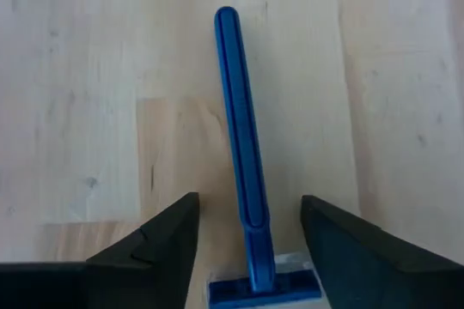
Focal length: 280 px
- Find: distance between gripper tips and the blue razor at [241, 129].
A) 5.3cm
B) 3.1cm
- B
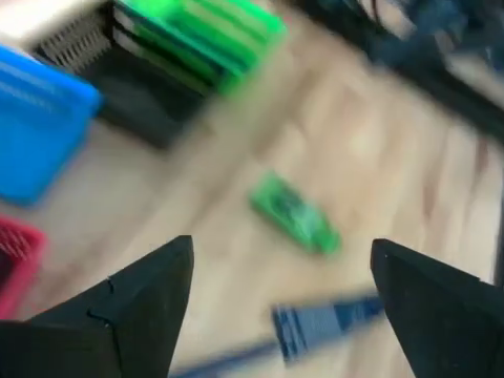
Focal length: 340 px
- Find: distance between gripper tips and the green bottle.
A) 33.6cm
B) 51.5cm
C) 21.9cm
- C
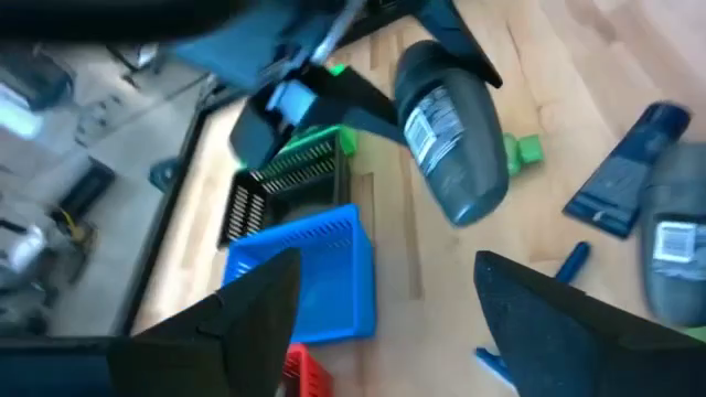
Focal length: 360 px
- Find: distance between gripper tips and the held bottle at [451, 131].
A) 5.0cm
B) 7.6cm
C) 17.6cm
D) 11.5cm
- B
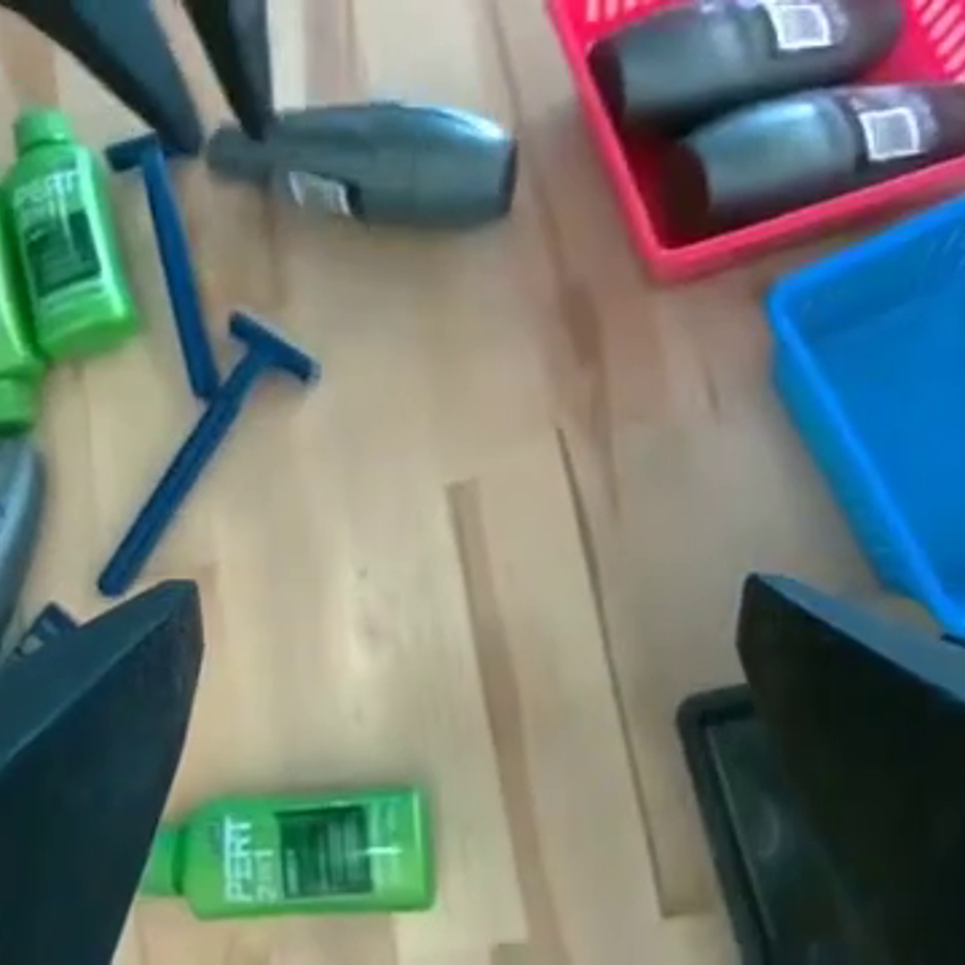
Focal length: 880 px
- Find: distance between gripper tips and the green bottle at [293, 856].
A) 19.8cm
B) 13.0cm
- A
